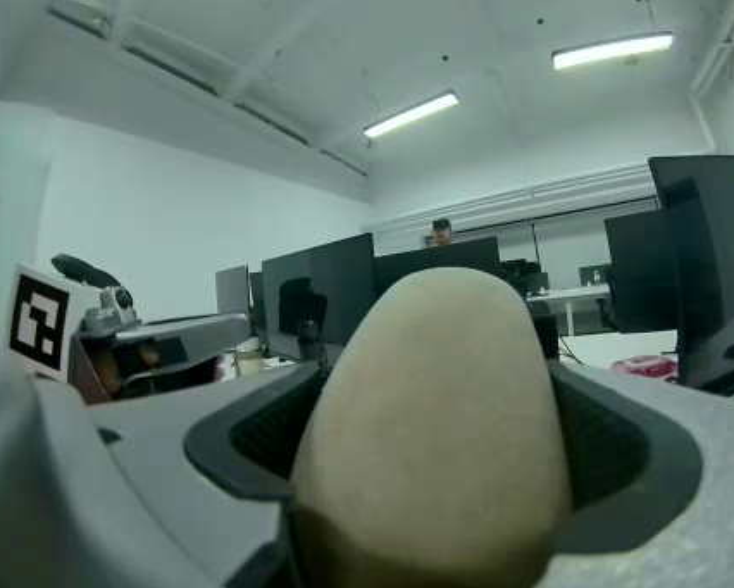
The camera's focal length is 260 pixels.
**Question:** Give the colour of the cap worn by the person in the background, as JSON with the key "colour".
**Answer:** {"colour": "black"}

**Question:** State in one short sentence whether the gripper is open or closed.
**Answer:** The gripper looks open, with its two dark fingers apart on either side of a beige object.

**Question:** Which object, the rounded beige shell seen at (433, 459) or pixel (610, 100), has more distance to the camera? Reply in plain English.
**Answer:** That's pixel (610, 100).

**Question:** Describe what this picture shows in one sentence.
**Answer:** A wide-angle view of a white-walled office with black monitors on desks and a person in a dark cap in the background, with a large rounded beige object between dark gripper parts in the foreground.

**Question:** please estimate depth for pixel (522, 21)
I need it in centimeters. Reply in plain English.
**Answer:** The camera is 131 centimetres from pixel (522, 21).

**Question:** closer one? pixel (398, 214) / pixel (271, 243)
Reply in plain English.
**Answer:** Pixel (271, 243) is closer to the camera.

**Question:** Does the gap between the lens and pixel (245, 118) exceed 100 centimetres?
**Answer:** Yes

